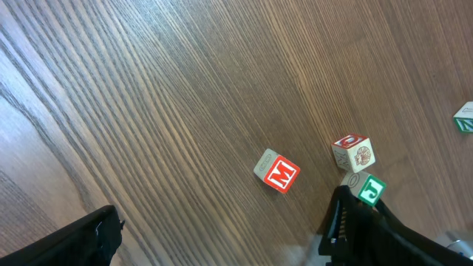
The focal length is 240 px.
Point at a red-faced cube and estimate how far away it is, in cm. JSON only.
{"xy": [276, 171], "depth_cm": 23.3}
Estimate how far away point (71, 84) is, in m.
0.206
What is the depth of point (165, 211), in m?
0.244
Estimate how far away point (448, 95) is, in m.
0.311
